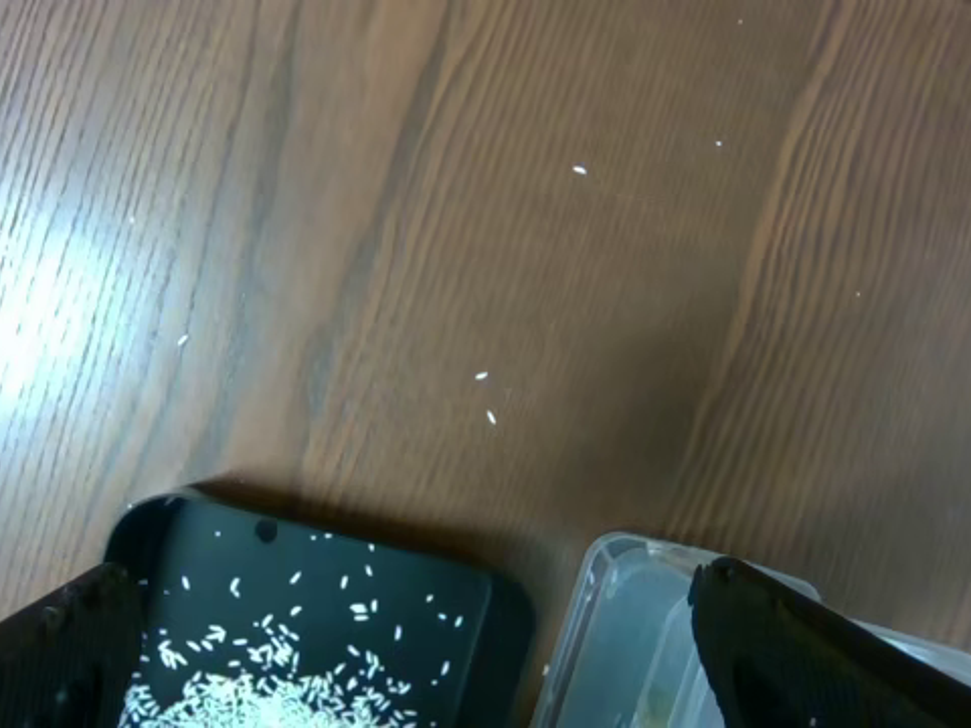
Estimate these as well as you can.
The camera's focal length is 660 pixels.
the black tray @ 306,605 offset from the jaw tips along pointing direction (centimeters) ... 16.0
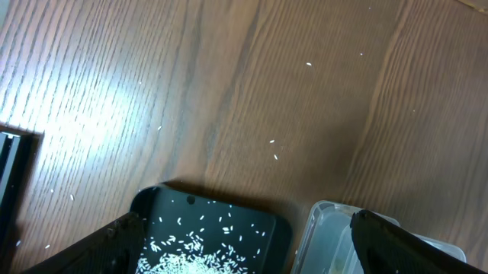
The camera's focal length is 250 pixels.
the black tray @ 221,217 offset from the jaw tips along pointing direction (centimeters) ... 17.0
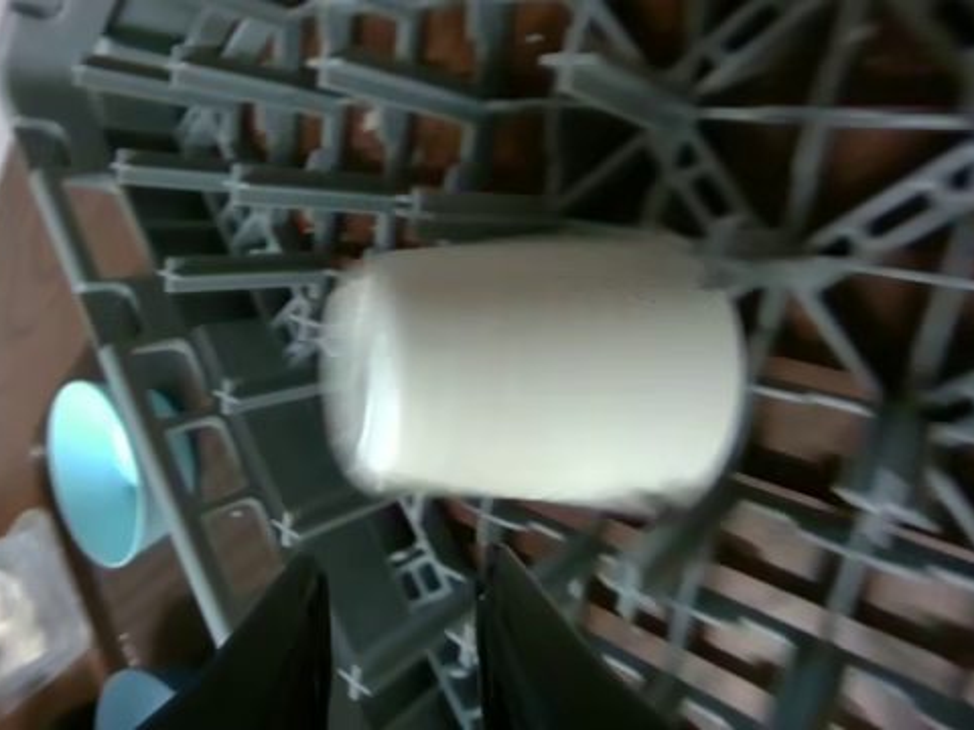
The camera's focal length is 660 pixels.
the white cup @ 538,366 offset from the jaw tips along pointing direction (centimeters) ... 6.4
